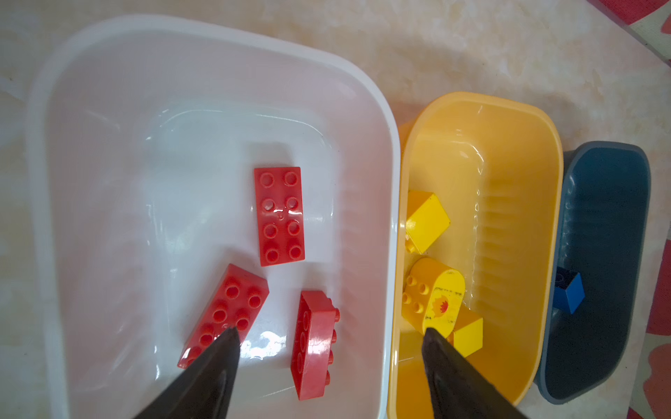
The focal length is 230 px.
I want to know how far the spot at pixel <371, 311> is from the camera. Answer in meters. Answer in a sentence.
The camera sees the spot at pixel <371, 311> at a depth of 0.163 m.

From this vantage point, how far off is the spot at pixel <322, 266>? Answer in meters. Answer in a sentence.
Along the camera's viewing axis, the spot at pixel <322, 266> is 0.200 m out.

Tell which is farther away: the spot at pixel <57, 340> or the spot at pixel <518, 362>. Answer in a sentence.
Of the spot at pixel <57, 340> and the spot at pixel <518, 362>, the one farther from the camera is the spot at pixel <518, 362>.

